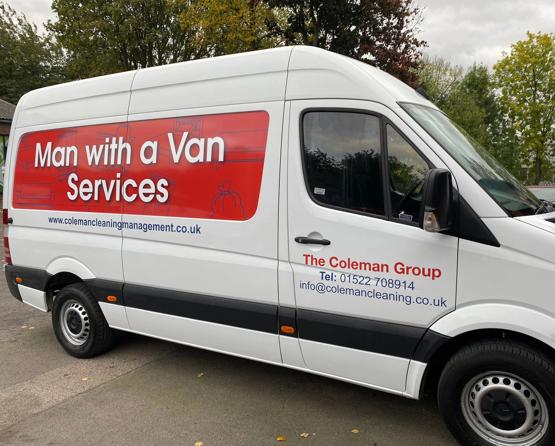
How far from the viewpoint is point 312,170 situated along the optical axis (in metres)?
3.09

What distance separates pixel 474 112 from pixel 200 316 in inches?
1116

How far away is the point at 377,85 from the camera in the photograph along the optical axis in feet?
9.50

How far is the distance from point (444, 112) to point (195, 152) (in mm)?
1956

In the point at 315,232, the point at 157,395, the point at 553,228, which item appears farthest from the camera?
the point at 157,395

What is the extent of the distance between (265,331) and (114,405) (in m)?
1.39

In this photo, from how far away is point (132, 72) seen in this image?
3.99 m

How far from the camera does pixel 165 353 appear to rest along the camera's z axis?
4.59m

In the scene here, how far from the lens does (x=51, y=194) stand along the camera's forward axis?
4449 mm

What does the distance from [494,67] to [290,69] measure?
2554 cm

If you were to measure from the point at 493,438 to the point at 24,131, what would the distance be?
4952mm

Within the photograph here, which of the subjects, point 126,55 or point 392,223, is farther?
point 126,55

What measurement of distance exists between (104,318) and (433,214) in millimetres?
3345

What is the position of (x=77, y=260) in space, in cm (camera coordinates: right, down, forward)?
(-190, 36, 430)

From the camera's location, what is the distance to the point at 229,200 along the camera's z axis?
11.1 feet

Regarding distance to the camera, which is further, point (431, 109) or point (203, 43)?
point (203, 43)

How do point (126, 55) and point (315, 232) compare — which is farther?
point (126, 55)

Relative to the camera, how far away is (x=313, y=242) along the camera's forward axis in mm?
3027

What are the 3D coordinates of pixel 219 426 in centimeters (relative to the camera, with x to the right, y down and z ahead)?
(-41, 146, 324)

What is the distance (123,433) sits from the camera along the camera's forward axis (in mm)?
3178

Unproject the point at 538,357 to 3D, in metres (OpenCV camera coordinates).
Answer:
(1.45, 0.75, 2.51)

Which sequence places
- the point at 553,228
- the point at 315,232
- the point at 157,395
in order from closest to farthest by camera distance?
the point at 553,228
the point at 315,232
the point at 157,395

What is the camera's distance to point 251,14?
16828mm
